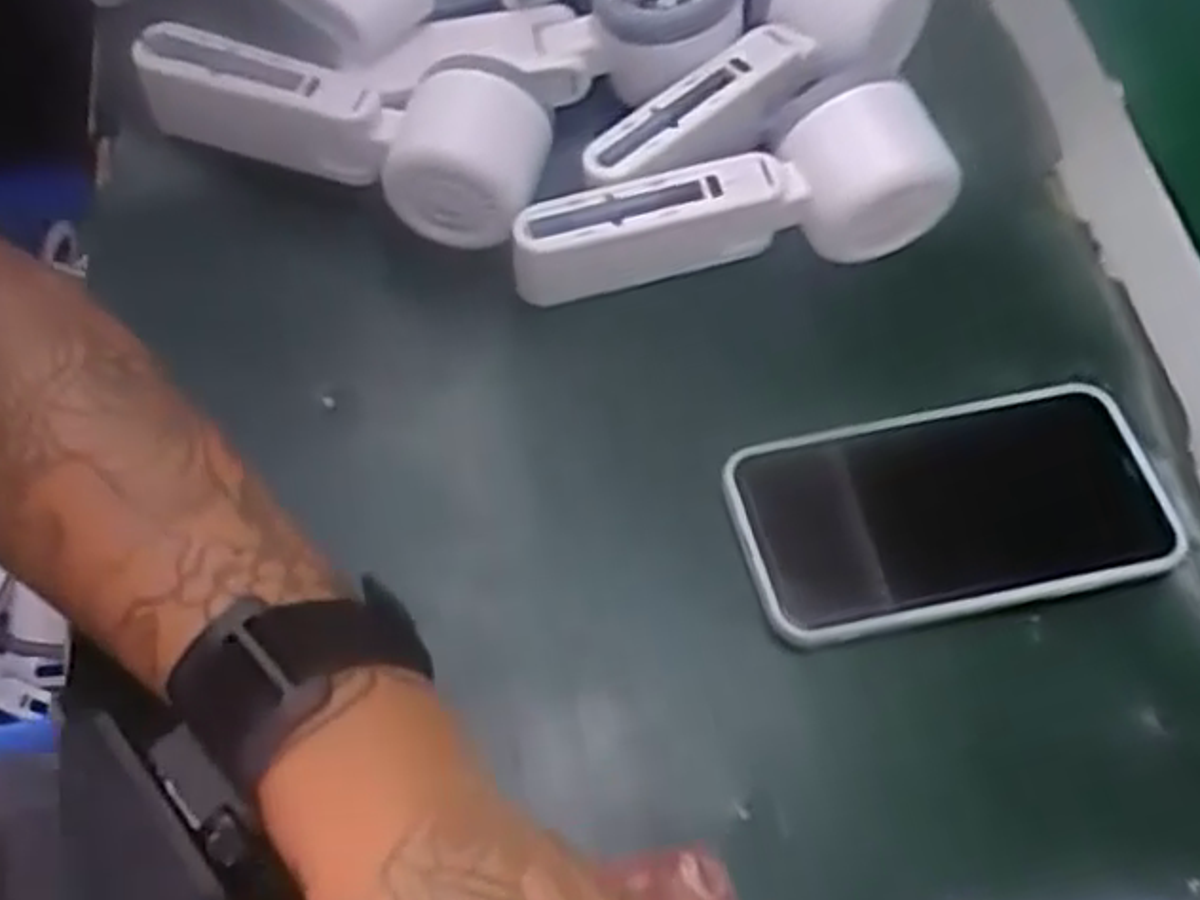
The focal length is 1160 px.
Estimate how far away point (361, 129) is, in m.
0.45
